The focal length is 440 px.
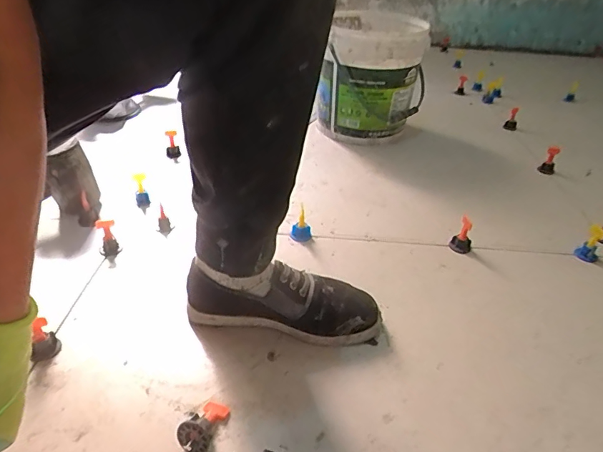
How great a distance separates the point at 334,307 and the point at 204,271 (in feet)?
0.52

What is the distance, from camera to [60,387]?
1.562 feet

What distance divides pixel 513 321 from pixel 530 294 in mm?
58

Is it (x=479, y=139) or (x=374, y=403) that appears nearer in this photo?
(x=374, y=403)

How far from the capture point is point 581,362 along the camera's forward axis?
0.51 m

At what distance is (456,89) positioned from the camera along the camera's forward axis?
3.988 feet

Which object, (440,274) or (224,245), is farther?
(440,274)

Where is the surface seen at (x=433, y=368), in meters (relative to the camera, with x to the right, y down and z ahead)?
(0.151, 0.164, 0.509)

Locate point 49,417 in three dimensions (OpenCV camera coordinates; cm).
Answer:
(-25.5, 19.4, 44.8)

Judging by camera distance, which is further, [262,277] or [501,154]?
[501,154]

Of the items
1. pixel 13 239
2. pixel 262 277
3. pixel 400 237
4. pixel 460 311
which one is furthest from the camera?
pixel 400 237

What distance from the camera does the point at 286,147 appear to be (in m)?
0.39

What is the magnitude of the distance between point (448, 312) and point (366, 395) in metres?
0.18

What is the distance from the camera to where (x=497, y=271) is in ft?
2.10

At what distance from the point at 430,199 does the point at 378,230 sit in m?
0.15

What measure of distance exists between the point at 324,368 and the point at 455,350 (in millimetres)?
160

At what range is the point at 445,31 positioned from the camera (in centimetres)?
150.0

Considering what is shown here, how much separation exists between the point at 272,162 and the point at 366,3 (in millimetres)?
1431

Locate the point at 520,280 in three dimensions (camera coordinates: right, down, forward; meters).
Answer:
(0.303, 0.076, 0.614)

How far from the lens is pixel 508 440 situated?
0.44 metres

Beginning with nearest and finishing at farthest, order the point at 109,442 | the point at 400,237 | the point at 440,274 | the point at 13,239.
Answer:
1. the point at 13,239
2. the point at 109,442
3. the point at 440,274
4. the point at 400,237

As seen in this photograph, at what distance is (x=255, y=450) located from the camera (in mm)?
424

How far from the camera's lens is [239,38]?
308 millimetres
